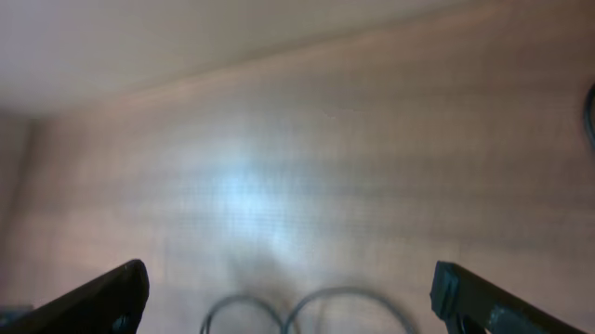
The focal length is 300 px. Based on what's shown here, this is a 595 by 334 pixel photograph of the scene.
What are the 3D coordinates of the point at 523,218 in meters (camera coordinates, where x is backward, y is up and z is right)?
(-0.297, -0.052, 0.228)

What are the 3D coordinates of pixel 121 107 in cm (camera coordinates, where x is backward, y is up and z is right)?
(-67.4, 13.4, -38.9)

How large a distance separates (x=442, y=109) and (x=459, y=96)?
0.074 ft

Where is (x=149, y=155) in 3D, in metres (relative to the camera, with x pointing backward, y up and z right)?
(-0.592, 0.022, -0.286)

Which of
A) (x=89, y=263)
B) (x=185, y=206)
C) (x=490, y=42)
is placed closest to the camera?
(x=490, y=42)

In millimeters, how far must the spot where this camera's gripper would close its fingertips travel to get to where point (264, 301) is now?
352

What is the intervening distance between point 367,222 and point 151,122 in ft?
1.57

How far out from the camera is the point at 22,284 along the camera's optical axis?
71.9cm

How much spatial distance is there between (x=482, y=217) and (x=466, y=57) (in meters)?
0.19

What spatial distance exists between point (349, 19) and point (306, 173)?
220 millimetres

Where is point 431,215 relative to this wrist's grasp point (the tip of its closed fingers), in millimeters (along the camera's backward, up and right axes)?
(-241, -20, 154)

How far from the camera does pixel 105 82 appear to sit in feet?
2.08

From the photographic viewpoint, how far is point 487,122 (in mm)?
328

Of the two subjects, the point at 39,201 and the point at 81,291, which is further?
the point at 39,201

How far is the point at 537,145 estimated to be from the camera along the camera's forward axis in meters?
0.30

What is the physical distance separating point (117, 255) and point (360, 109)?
1.722ft

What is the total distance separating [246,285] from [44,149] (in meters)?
0.75

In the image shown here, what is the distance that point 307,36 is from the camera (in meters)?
0.45

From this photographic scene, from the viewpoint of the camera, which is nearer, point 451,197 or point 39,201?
point 451,197

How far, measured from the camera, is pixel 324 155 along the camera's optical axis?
41.3 centimetres

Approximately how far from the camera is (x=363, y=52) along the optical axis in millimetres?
417

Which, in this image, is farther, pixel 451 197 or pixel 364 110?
pixel 364 110

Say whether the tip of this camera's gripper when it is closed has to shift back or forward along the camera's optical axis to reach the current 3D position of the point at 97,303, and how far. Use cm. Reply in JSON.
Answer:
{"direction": "back", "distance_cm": 2.4}

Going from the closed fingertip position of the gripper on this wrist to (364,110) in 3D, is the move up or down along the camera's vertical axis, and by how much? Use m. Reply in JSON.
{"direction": "up", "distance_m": 0.108}

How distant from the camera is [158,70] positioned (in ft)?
1.88

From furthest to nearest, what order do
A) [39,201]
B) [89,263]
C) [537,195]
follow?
1. [39,201]
2. [89,263]
3. [537,195]

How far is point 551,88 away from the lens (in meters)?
0.31
